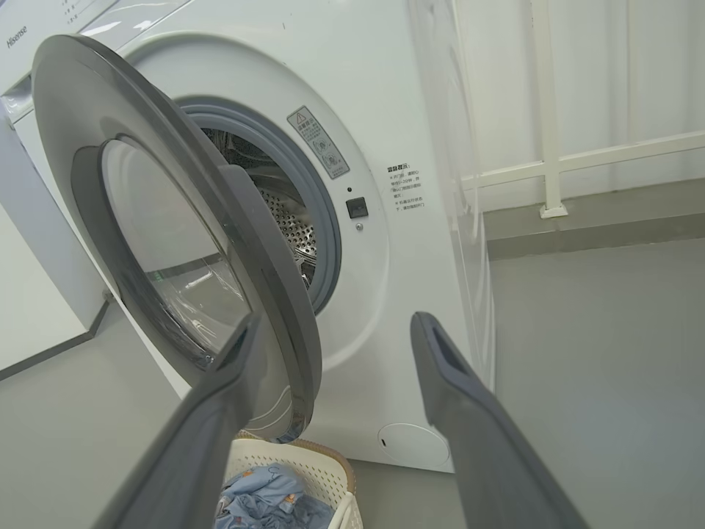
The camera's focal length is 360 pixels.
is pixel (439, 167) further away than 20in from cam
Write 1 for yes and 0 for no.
0
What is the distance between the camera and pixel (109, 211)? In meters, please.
0.476m.
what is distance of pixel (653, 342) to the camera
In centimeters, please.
64.5cm.
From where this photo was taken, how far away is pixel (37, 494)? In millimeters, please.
705mm.
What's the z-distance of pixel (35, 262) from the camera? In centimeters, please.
126.5cm.
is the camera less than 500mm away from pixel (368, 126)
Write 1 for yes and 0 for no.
1
